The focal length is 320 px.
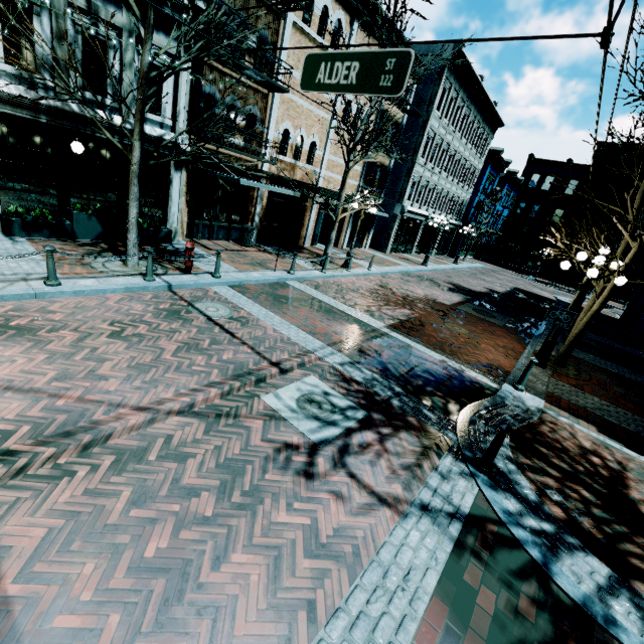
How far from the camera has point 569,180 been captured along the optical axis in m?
45.2

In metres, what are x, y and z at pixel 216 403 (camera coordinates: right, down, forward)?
(-1.62, 1.25, 4.96)

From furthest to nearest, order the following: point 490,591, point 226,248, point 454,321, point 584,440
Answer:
1. point 226,248
2. point 454,321
3. point 584,440
4. point 490,591

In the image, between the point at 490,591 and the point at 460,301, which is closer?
the point at 490,591

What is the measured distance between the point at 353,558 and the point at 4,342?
5957mm

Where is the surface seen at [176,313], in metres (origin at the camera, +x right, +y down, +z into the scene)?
(-3.34, -0.20, 7.39)

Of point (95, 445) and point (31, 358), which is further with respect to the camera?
point (31, 358)

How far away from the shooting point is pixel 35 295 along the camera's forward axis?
6.43 meters

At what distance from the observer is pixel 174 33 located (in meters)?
8.03

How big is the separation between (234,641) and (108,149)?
41.2 feet

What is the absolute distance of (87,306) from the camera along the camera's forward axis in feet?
22.0

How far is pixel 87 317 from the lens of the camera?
6.30m

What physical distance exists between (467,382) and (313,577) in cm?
600

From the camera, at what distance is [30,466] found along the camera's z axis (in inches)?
133

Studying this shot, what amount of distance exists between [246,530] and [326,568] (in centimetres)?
88

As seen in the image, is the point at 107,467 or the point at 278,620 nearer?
the point at 278,620

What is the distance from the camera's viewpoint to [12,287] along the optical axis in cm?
637

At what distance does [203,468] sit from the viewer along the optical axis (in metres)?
3.86

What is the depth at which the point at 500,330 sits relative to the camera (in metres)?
13.0

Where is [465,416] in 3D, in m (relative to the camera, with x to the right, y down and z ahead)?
(2.80, 1.84, 6.29)

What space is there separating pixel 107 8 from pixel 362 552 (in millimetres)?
13720

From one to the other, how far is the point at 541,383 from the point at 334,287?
749cm

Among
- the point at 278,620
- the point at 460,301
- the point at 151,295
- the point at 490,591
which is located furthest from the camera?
the point at 460,301
